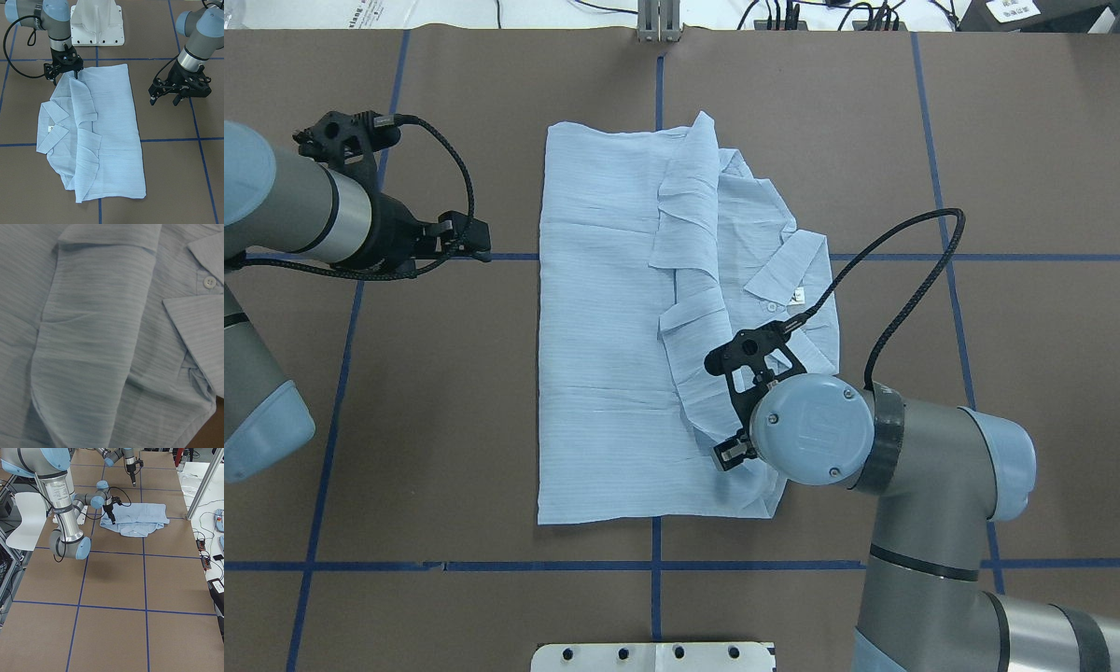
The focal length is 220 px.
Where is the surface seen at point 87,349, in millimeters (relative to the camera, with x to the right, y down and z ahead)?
(-21, 11, 183)

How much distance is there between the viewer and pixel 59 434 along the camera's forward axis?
17.1 centimetres

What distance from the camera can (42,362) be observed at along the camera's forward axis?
17.5cm

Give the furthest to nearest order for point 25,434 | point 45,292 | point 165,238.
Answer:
point 165,238 > point 45,292 > point 25,434

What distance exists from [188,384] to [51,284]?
0.153 m

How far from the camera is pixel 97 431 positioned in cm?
17.8

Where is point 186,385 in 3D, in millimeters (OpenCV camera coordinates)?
(67, 45, 197)

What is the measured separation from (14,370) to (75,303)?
0.247ft

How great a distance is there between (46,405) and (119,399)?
0.194 ft

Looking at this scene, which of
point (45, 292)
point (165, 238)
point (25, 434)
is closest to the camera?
point (25, 434)

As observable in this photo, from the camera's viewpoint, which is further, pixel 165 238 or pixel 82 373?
pixel 165 238

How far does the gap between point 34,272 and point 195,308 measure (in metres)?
0.154

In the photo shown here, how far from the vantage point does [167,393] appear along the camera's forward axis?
0.193m

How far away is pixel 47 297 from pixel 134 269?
81 mm

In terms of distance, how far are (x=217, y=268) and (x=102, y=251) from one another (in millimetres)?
118

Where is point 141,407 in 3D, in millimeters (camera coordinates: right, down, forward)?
(25, 62, 188)

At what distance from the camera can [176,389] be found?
19.4 cm

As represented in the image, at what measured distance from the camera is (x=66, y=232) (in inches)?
7.81

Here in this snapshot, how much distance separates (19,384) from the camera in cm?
17.4

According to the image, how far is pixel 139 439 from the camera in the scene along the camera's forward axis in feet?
0.602

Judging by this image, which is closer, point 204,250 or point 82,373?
point 82,373

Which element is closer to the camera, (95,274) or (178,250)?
(95,274)

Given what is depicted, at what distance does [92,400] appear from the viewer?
0.179 meters
